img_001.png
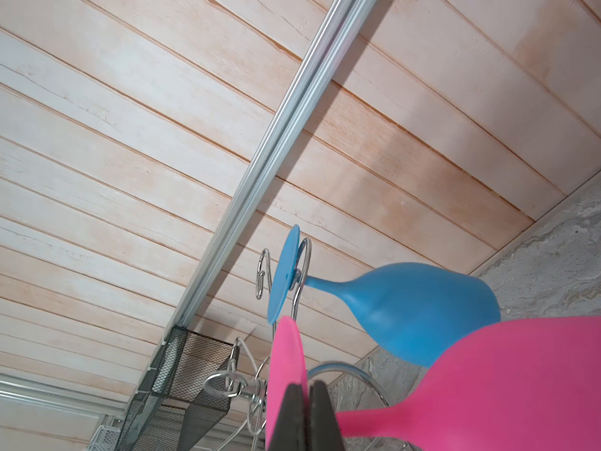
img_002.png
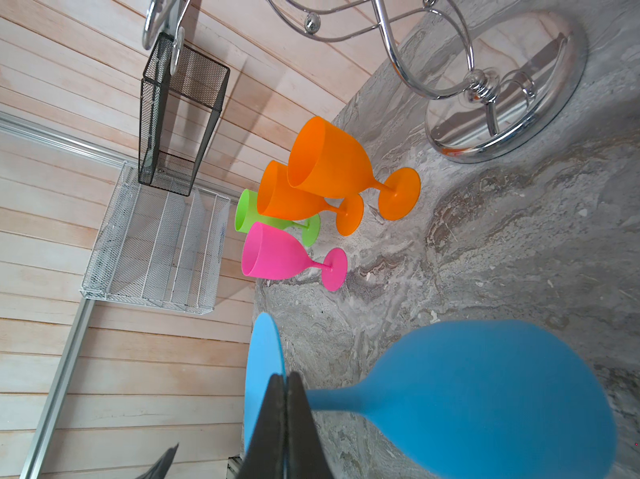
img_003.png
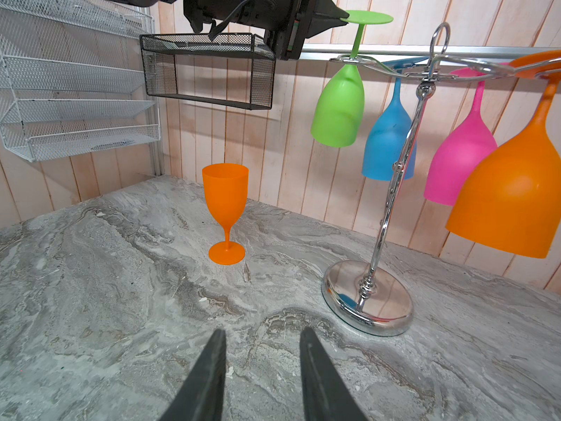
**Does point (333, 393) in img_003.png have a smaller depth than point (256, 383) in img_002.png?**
yes

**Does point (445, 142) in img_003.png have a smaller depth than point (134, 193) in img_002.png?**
yes

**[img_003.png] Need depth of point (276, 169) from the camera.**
approx. 0.696 m

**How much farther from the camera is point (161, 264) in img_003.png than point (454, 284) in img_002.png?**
0.110 m

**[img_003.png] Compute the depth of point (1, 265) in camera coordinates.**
approx. 0.372 m

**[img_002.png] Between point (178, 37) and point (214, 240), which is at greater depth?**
point (214, 240)

